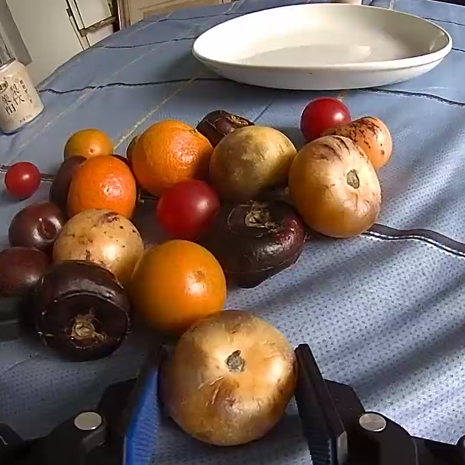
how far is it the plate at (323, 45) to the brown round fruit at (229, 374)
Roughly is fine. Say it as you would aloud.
thirty-seven centimetres

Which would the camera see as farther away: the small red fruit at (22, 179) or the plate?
the plate

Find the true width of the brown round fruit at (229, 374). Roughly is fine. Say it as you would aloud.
four centimetres

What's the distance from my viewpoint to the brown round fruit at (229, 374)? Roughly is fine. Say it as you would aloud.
ten centimetres

